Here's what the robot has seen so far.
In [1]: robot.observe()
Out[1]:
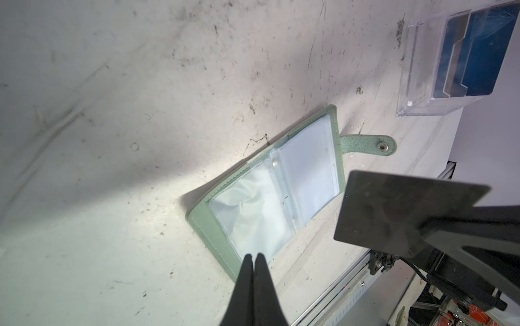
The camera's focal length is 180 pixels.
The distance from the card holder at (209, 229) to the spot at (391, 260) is 45.2 cm.
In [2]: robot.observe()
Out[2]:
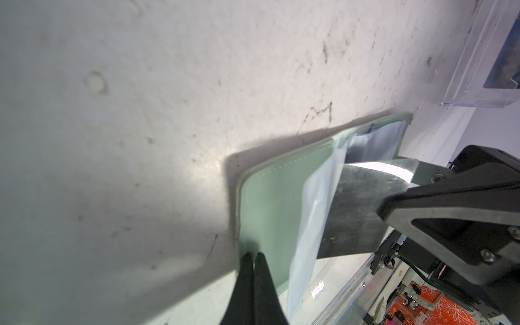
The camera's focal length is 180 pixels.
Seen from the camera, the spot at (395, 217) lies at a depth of 12.2 cm.
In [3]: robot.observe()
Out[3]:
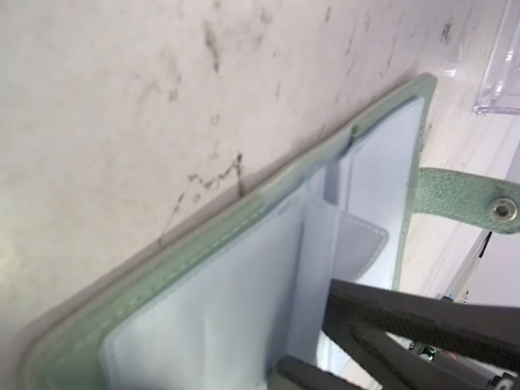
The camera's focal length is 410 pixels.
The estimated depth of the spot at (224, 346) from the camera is 9.2 cm.
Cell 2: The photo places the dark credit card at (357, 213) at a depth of 12.6 cm.
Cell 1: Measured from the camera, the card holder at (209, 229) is 14.0 cm away.
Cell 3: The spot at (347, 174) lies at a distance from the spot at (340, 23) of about 3.6 cm.
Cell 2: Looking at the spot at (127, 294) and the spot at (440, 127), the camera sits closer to the spot at (127, 294).
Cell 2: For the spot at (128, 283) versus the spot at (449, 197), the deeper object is the spot at (449, 197).
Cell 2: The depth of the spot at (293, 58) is 6.5 cm.
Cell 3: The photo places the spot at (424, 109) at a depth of 15.3 cm.
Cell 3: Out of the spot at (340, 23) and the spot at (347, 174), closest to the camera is the spot at (340, 23).
